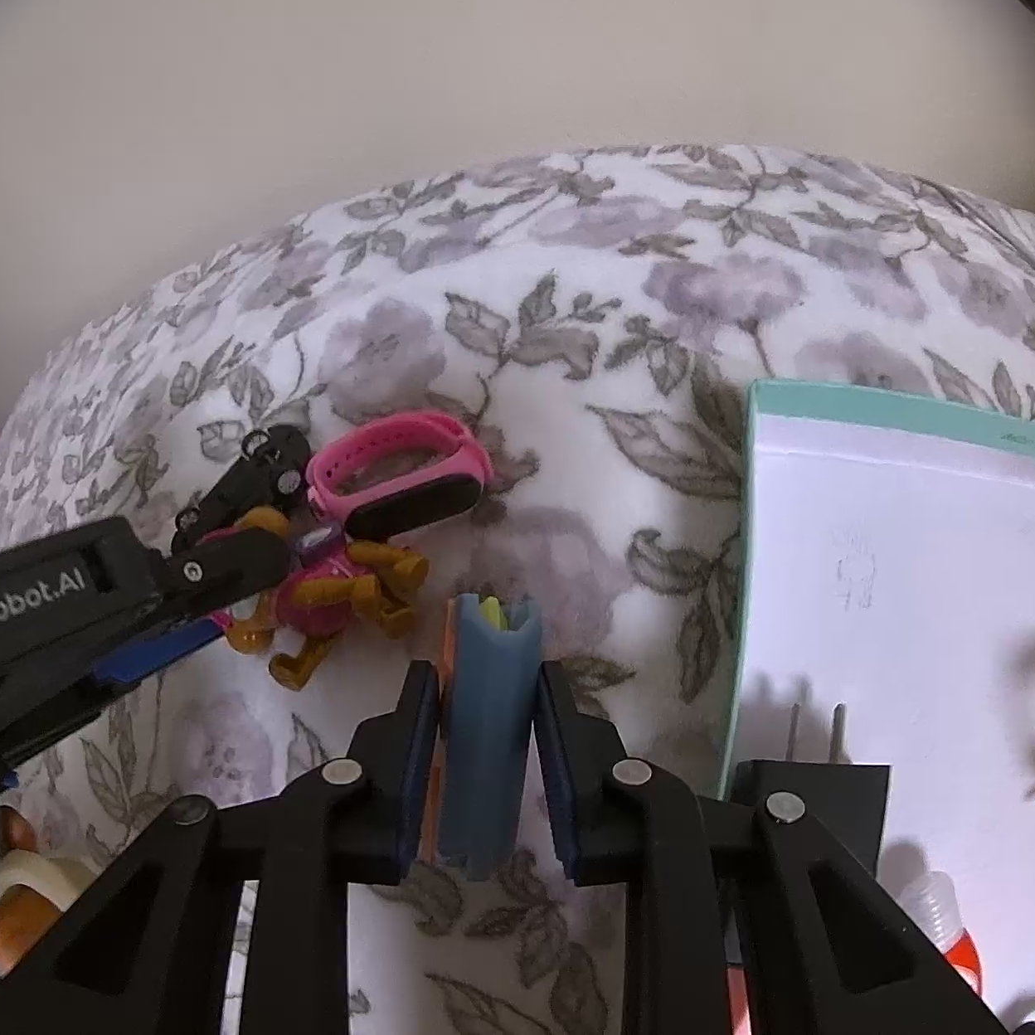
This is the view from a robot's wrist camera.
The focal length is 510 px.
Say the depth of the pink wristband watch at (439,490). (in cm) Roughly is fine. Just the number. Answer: 16
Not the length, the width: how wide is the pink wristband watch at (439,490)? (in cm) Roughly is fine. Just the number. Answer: 6
